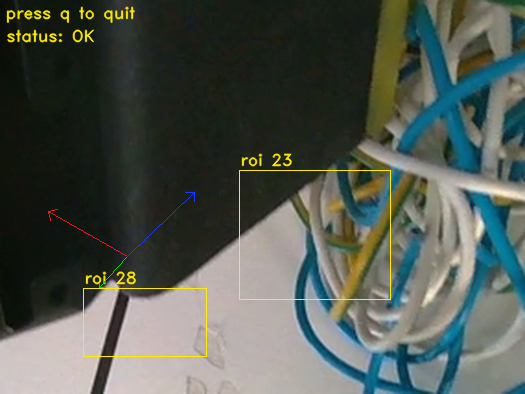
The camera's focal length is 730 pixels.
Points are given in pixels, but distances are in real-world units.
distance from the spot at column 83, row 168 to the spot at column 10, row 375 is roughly 11.8 cm
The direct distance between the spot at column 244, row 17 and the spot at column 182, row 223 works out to 2.3 cm.
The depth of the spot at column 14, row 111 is 7.2 cm.
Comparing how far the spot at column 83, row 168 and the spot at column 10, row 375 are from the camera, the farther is the spot at column 10, row 375.
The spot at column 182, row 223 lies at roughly 8.2 cm from the camera.
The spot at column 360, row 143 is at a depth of 10.0 cm.
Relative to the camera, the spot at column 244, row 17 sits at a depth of 7.7 cm.
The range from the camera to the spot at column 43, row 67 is 7.2 cm.
